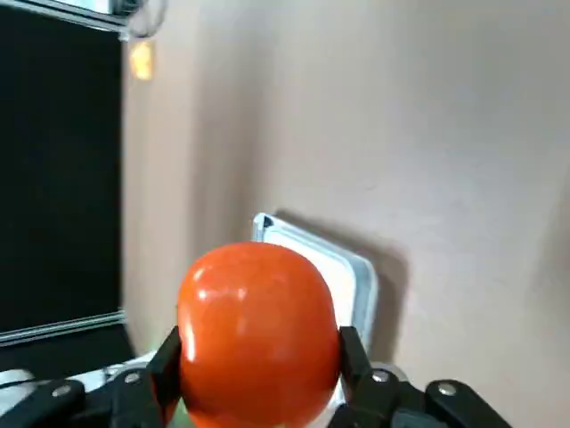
Distance (the tomato at (257, 325), the scale at (338, 264)) - 0.18 m
the scale at (338, 264) distance to camera - 0.29 m
front-most of point (196, 268), point (164, 252) - Point (196, 268)
distance camera to the tomato at (257, 325) - 0.12 m
depth reading for point (222, 409) - 0.12 m
more distant of point (325, 85) / point (210, 206) - Point (210, 206)
